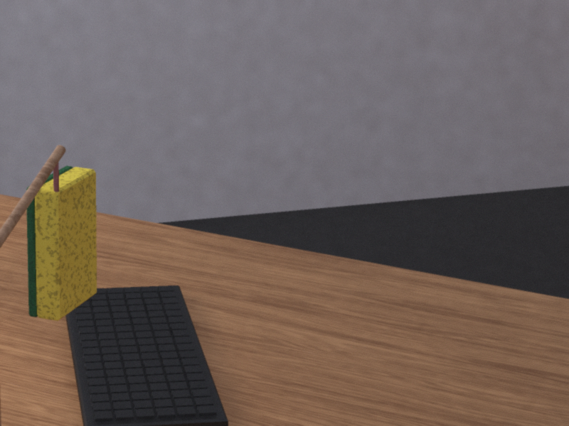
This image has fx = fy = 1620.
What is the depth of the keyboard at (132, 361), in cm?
168.3
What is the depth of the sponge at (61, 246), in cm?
116.0
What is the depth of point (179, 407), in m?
1.498
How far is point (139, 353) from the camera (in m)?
1.625
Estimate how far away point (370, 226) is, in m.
4.938
